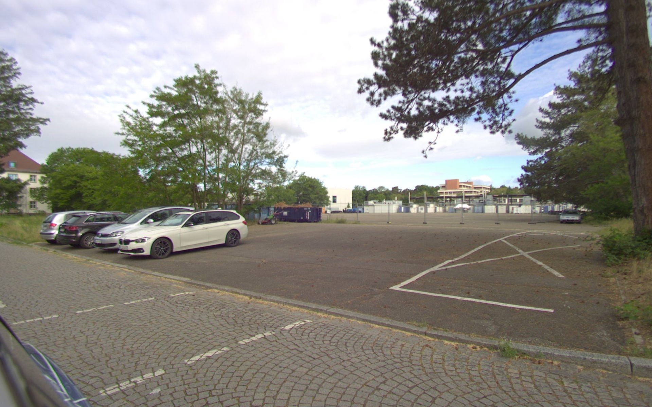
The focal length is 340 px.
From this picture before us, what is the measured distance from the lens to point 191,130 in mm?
20823

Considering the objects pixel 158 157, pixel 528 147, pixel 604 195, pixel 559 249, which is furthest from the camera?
pixel 528 147

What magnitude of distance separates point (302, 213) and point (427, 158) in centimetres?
2346

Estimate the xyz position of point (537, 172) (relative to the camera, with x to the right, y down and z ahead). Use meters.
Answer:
(24.55, -3.34, 38.51)

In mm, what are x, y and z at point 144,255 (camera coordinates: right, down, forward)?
(-5336, 1560, 10244)

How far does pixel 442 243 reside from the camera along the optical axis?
12433mm

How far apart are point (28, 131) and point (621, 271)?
78.5 m

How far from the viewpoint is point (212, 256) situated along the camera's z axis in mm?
10922

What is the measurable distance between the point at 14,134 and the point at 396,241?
243 feet

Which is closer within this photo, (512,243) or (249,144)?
(512,243)

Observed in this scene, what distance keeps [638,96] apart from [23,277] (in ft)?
49.8

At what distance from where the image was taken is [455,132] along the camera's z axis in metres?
12.0

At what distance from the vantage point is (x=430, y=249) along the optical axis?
36.6 feet

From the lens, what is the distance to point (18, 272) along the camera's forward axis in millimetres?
8590

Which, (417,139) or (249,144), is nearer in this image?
(417,139)

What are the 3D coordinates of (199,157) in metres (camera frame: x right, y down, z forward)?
(-7.10, -2.54, 19.87)

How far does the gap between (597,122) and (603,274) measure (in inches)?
1451

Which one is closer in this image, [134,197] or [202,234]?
[202,234]

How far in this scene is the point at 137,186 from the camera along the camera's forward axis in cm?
1926

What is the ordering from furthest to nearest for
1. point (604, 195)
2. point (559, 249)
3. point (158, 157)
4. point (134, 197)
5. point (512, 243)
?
point (604, 195), point (158, 157), point (134, 197), point (512, 243), point (559, 249)

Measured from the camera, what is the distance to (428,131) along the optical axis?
449 inches

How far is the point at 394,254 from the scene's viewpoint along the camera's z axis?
1032 cm

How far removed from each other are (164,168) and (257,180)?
600 cm
